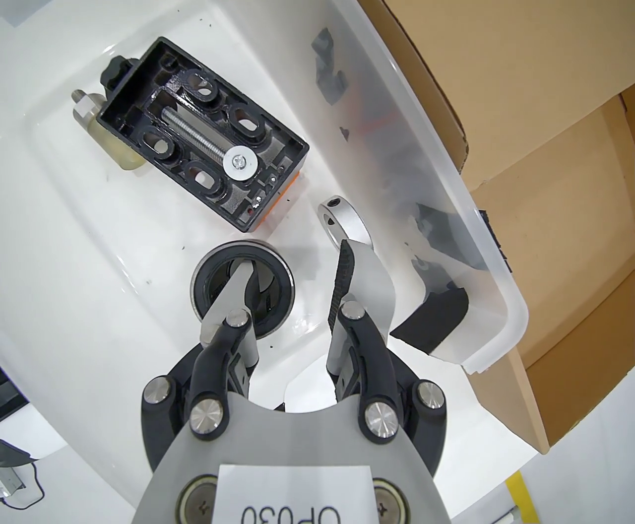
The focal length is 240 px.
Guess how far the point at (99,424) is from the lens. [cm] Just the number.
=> 18.7
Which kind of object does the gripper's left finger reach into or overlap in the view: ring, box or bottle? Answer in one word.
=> Ring
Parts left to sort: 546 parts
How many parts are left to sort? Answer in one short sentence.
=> There are 546 parts left to sort.
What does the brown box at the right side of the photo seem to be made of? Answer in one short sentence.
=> It seems to be made of cardboard.
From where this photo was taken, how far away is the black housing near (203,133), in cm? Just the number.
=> 13.3
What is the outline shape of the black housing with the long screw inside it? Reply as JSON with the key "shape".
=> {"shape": "rectangular"}
